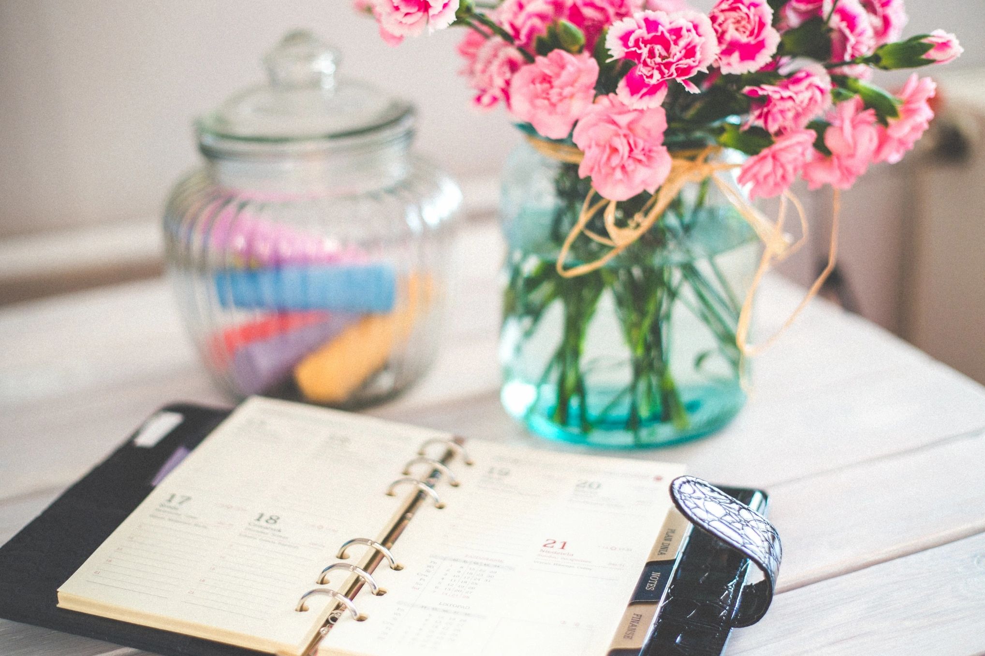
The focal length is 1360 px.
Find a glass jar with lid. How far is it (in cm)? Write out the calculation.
Position in the image: (311, 238)
Endpoints: (297, 32), (323, 403)
Size in the image = √((323 − 297)² + (403 − 32)²) = 372 px
True size ≈ 20.9 cm
Depth = focal length × true size ÷ size in the image = 1360 × 20.9 ÷ 372 = 76.4 cm
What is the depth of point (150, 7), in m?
0.967
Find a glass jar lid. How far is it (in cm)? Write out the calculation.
Position in the image: (302, 107)
Endpoints: (198, 119), (411, 105)
Size in the image = √((411 − 198)² + (119 − 105)²) = 213 px
True size ≈ 11.8 cm
Depth = focal length × true size ÷ size in the image = 1360 × 11.8 ÷ 213 = 75.3 cm
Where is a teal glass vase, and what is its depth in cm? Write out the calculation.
Position in the image: (621, 311)
Endpoints: (526, 143), (680, 441)
Size in the image = √((680 − 526)² + (441 − 143)²) = 335 px
True size ≈ 17.5 cm
Depth = focal length × true size ÷ size in the image = 1360 × 17.5 ÷ 335 = 71.0 cm
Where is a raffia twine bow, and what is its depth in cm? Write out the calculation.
Position in the image: (663, 201)
Endpoints: (527, 139), (831, 268)
Size in the image = √((831 − 527)² + (268 − 139)²) = 330 px
True size ≈ 16.3 cm
Depth = focal length × true size ÷ size in the image = 1360 × 16.3 ÷ 330 = 67.2 cm
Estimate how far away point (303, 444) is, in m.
0.703
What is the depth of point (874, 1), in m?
0.628
